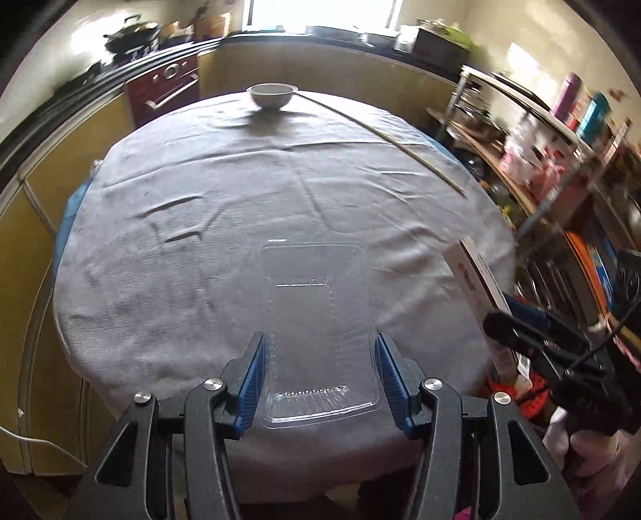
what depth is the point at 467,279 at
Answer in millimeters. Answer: That's 143 mm.
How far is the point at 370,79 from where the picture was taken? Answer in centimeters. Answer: It's about 115.5 cm away.
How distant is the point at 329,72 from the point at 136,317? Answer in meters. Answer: About 1.594 m apart.
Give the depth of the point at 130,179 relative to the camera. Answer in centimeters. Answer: About 31.3 cm from the camera.
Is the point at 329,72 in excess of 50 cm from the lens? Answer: yes
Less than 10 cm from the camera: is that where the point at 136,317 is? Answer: no
